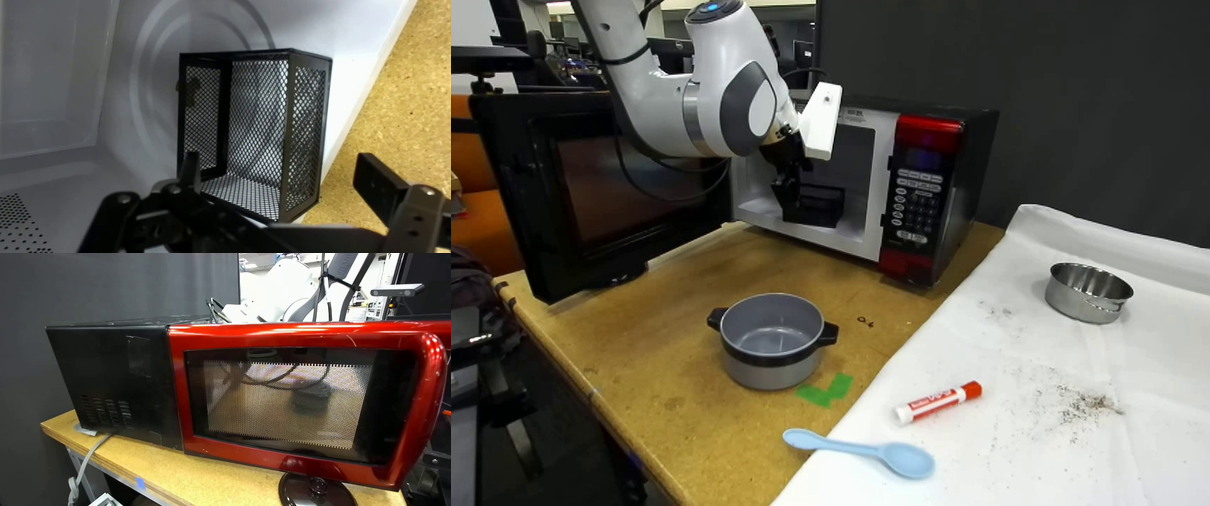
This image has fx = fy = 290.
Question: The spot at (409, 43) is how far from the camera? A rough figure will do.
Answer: 22 cm.

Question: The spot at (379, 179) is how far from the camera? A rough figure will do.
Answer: 14 cm.

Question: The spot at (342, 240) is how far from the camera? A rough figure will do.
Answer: 9 cm.

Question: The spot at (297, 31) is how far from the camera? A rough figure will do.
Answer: 22 cm.

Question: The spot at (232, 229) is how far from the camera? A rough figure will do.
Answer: 8 cm.

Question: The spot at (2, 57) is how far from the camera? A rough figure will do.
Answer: 34 cm.

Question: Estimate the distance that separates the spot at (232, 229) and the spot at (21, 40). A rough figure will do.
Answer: 39 cm.

